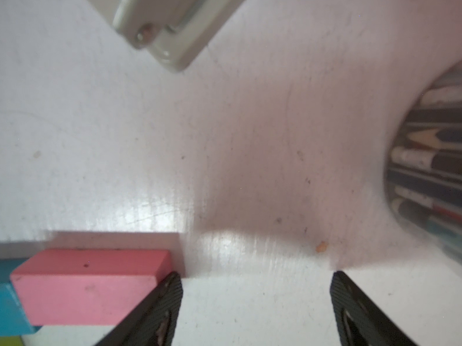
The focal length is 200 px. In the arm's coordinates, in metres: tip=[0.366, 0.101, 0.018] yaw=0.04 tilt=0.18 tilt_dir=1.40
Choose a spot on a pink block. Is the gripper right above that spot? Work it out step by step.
Pink block: at (74, 286)
Going straight down, the gripper lands at: (260, 270)
Error right in the image ≈ -0.079 m
Error up in the image ≈ 0.008 m (measured in the arm's xy plane; from this camera angle, the point appears below the landing spot)
Image right, in the arm's axes = (cos(yaw), sin(yaw)) = (cos(0.04), sin(0.04)) = (0.999, 0.040)
Image up, in the arm's axes = (-sin(yaw), cos(yaw)) = (-0.040, 0.999)
Move = error right × image right + error up × image up = -0.079 × (0.999, 0.040) + 0.008 × (-0.040, 0.999) = (-0.079, 0.005) m
New position = tip + move = (0.366, 0.101) + (-0.079, 0.005) = (0.287, 0.106) m
Distance to move = √((-0.079)² + 0.005²) = 0.079 m
Lined up (within 0.02 m)? 0.079 ≥ 0.02, so no
